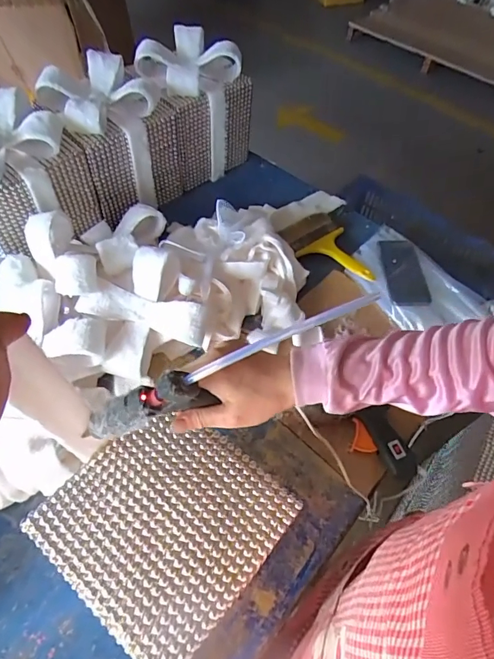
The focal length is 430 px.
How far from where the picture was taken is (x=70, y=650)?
1.716 feet

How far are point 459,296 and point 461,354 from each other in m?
0.50

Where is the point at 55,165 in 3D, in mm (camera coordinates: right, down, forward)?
(-320, -275, 726)

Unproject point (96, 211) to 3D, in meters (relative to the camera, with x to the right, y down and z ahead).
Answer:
(-0.294, -0.232, 0.852)

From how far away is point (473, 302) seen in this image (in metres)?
0.81

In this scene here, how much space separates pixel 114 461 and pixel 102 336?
26.8 cm

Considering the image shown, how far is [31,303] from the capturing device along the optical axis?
0.68 metres

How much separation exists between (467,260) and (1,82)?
227.1 centimetres

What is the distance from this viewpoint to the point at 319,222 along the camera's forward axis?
94.6 centimetres

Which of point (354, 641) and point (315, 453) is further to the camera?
point (315, 453)

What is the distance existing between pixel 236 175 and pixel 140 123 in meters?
0.30

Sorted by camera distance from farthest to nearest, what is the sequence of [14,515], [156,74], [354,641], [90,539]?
[156,74], [14,515], [90,539], [354,641]

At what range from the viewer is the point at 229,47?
876 millimetres

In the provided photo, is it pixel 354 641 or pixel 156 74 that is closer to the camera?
pixel 354 641

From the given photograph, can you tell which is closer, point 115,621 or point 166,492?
point 115,621

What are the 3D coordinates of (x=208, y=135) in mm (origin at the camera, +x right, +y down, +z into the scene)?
(-83, -422, 943)

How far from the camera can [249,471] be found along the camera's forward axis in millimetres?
462

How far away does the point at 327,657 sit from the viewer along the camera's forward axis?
415 millimetres

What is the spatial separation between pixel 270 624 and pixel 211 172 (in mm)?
885

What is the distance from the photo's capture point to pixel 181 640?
379mm

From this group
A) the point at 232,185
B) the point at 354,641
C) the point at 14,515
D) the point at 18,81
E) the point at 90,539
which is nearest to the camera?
the point at 354,641

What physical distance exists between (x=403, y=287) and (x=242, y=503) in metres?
0.55

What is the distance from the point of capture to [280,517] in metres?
0.44
